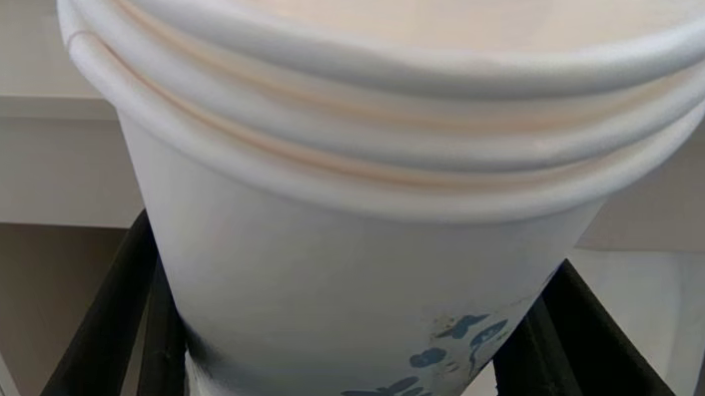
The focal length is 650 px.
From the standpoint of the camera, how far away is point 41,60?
0.380 meters

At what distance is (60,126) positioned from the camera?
364mm

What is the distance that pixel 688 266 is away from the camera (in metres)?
0.590

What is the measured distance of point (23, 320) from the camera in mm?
551

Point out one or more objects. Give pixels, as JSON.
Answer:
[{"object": "cup", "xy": [356, 283]}]

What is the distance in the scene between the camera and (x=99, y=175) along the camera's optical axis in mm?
388

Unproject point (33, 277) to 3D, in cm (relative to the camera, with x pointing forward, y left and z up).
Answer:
(56.6, 29.2, -7.2)

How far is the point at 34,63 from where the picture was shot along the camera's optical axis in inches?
14.87

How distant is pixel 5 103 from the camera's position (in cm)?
35.2

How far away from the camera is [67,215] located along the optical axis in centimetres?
41.1
